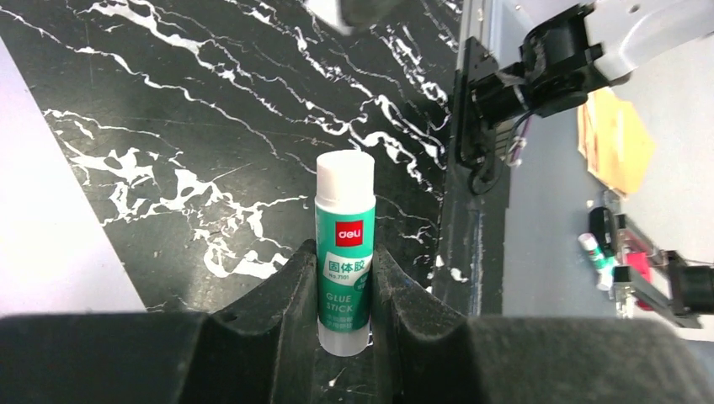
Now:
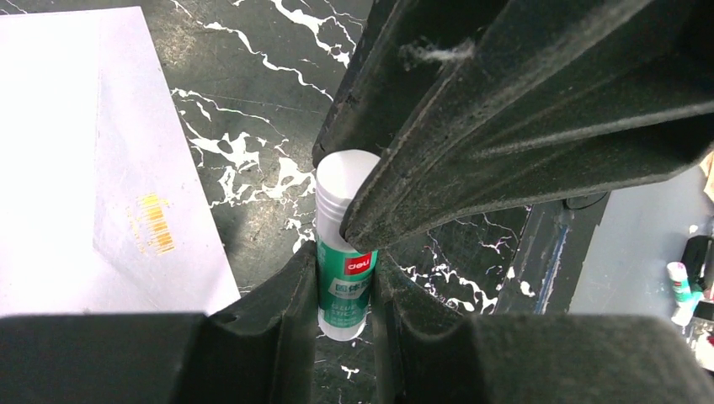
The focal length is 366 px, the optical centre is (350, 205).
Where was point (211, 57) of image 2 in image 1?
[87, 79]
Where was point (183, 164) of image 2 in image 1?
[65, 182]
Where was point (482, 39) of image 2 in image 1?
moved
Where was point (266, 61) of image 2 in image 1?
[148, 81]
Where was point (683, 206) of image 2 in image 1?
[575, 185]
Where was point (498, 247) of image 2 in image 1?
[419, 237]
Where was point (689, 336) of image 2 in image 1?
[616, 300]
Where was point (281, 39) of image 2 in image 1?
[161, 60]
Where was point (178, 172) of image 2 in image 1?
[59, 191]
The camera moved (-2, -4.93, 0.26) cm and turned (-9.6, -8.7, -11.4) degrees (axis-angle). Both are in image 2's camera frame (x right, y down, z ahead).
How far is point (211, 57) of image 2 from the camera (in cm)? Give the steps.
Match in image 1: (87, 79)
Lens distortion: small
Corrected for the turn = (87, 79) rotated by (9.6, 8.7, 11.4) degrees = (180, -25)
Parallax in y = -25 − 57 = -82 px
Pixels from centre = -25 − 205 = -230 px
Depth = (focal length × move down − pixels from centre × move ahead) / parallax = (366 × (-4.93) − (-230) × 0.26) / (-82) = (-1804.38 − (-59.8)) / (-82) = -1744.58 / (-82) = 21.3 cm
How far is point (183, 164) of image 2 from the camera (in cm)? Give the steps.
Match in image 1: (65, 182)
Lens distortion: small
Corrected for the turn = (65, 182) rotated by (9.6, 8.7, 11.4) degrees = (152, 77)
Parallax in y = 77 − 164 = -87 px
Pixels from centre = 77 − 205 = -128 px
Depth = (focal length × move down − pixels from centre × move ahead) / parallax = (366 × (-4.93) − (-128) × 0.26) / (-87) = (-1804.38 − (-33.28)) / (-87) = -1771.1 / (-87) = 20.4 cm
